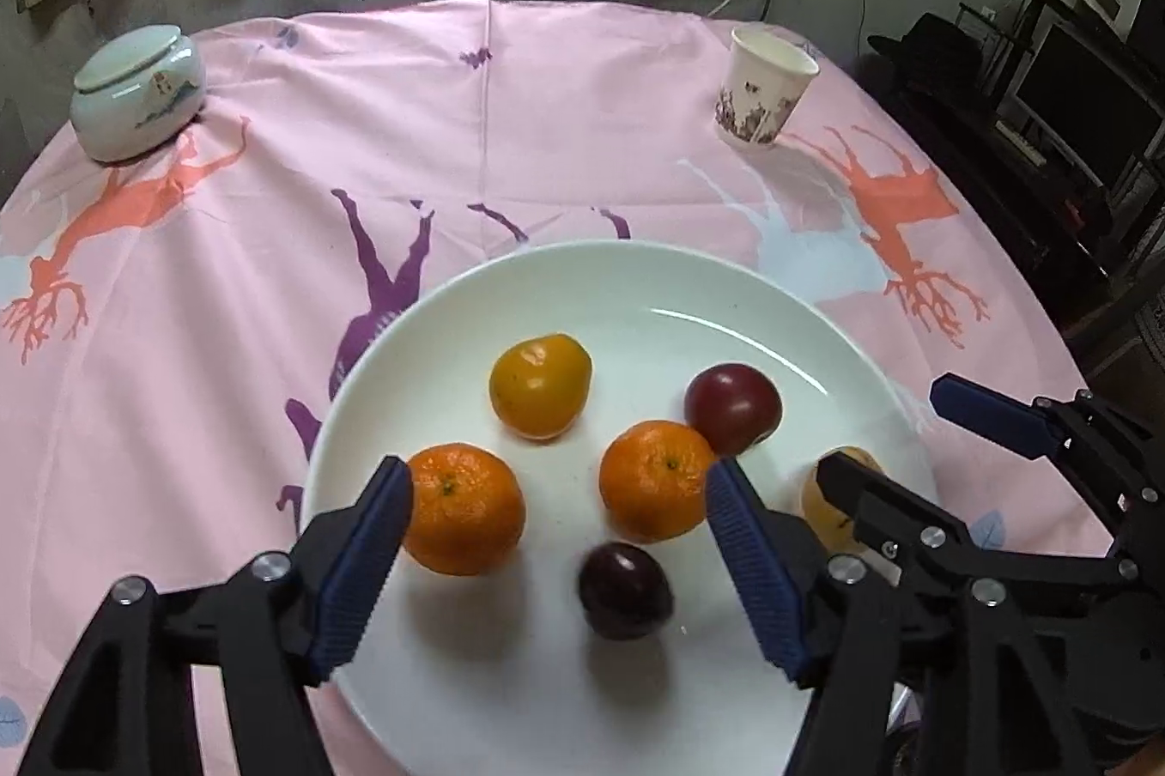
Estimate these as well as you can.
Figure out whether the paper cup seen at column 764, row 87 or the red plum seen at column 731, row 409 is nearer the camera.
red plum
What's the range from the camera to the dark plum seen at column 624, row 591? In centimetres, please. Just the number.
14.9
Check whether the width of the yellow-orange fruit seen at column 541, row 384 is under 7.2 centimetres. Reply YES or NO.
YES
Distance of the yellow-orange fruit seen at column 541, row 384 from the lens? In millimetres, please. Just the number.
195
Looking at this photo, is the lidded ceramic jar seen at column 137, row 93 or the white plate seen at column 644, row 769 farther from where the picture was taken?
lidded ceramic jar
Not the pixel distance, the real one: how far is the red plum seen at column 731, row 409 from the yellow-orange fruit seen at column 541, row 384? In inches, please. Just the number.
2.9
